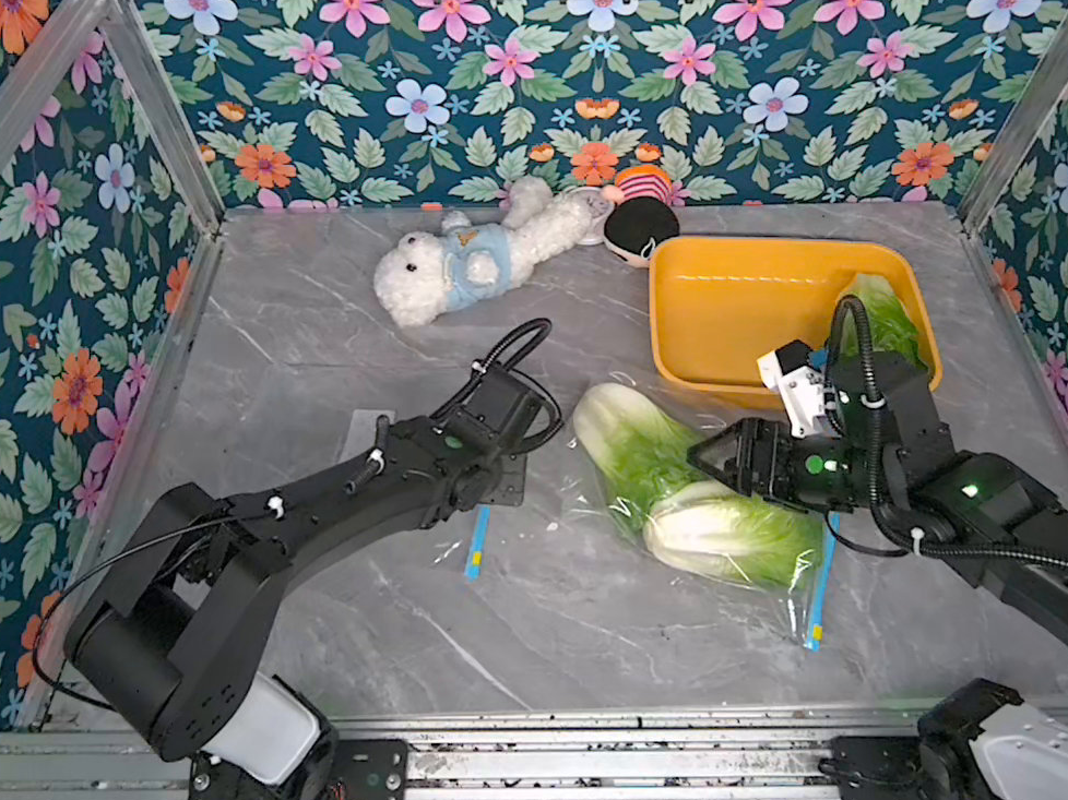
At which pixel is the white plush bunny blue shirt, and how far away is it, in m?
(418, 277), 1.040 m
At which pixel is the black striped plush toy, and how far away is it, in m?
(641, 213), 1.134 m
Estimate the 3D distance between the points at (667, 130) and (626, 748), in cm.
77.8
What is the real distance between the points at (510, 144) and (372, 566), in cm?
60.7
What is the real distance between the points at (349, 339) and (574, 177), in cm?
41.1
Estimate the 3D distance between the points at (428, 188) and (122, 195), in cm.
41.5
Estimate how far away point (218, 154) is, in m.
1.185
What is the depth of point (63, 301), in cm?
93.7
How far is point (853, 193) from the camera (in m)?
1.247
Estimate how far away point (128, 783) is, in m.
0.765
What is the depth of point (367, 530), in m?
0.565
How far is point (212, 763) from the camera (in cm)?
76.2
